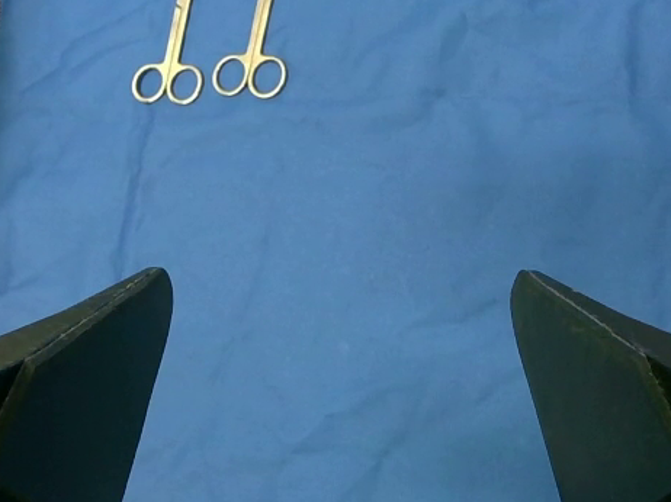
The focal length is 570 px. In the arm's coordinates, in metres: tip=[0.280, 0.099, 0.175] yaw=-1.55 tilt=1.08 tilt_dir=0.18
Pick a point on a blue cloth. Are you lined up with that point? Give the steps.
Blue cloth: at (545, 54)
Spot straight below the gripper: (427, 294)
Offset right in the picture ≈ 0.070 m
Offset up in the picture ≈ 0.134 m
Picture right, in the arm's axes = (cos(yaw), sin(yaw)) = (cos(-1.55), sin(-1.55)) = (0.021, -1.000)
Picture up, in the arm's axes = (-sin(yaw), cos(yaw)) = (1.000, 0.021)
Move = offset right · picture right + offset up · picture up = 0.070 · (0.021, -1.000) + 0.134 · (1.000, 0.021) = (0.135, -0.067) m
Target = tip + move = (0.280, 0.099) + (0.135, -0.067) = (0.415, 0.032) m
Length of the move = √(0.135² + (-0.067)²) = 0.151 m
Lined up (within 0.02 m)? 0.151 ≥ 0.02, so no
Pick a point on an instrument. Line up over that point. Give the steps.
Instrument: at (251, 58)
Spot straight below the gripper: (427, 294)
Offset right in the picture ≈ -0.110 m
Offset up in the picture ≈ 0.152 m
Picture right, in the arm's axes = (cos(yaw), sin(yaw)) = (cos(-1.55), sin(-1.55)) = (0.021, -1.000)
Picture up, in the arm's axes = (-sin(yaw), cos(yaw)) = (1.000, 0.021)
Move = offset right · picture right + offset up · picture up = -0.110 · (0.021, -1.000) + 0.152 · (1.000, 0.021) = (0.150, 0.113) m
Target = tip + move = (0.280, 0.099) + (0.150, 0.113) = (0.430, 0.212) m
Length of the move = √(0.150² + 0.113²) = 0.188 m
Lined up to begin with (within 0.02 m)? 0.188 ≥ 0.02, so no
